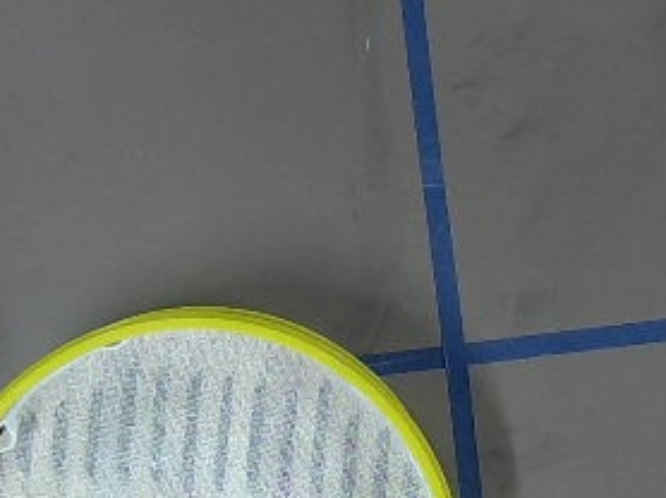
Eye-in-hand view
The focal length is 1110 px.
the point at 295,278 distance to camera (cm) = 49.8
the point at 264,164 z-depth (cm) = 50.1
camera range to the point at 533,278 (cm) = 49.7
